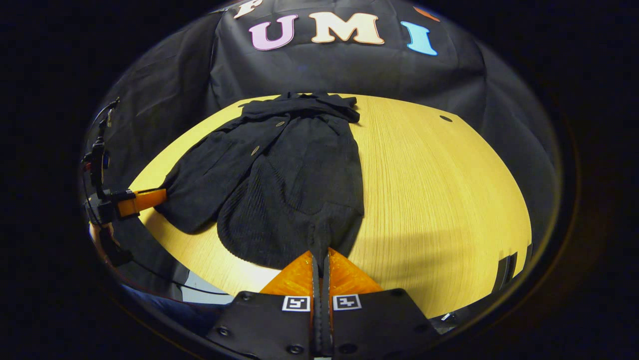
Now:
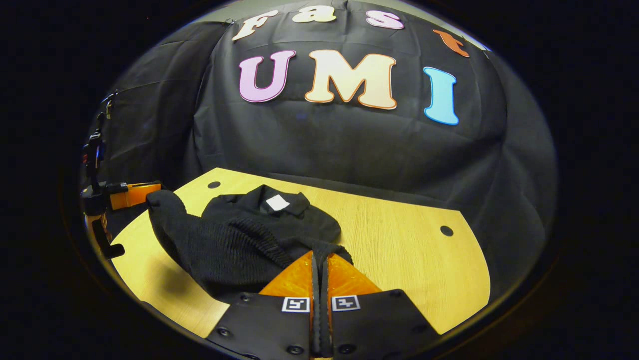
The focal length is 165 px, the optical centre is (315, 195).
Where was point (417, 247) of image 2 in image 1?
[418, 115]
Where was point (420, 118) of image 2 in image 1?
[405, 49]
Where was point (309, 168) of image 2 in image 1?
[323, 87]
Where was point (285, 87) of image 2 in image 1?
[294, 36]
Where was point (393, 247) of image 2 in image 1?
[399, 112]
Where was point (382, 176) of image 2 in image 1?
[384, 89]
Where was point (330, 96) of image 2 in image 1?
[332, 38]
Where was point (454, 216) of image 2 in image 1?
[448, 114]
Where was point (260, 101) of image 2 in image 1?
[274, 48]
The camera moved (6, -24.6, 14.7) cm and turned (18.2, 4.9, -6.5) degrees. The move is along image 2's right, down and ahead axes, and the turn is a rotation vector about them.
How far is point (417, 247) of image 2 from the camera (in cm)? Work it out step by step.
In image 1: (418, 115)
Lens distortion: too large to triangulate
Depth ≈ 31.9 cm
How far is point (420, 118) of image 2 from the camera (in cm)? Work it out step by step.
In image 1: (405, 49)
Lens distortion: too large to triangulate
Depth ≈ 47.8 cm
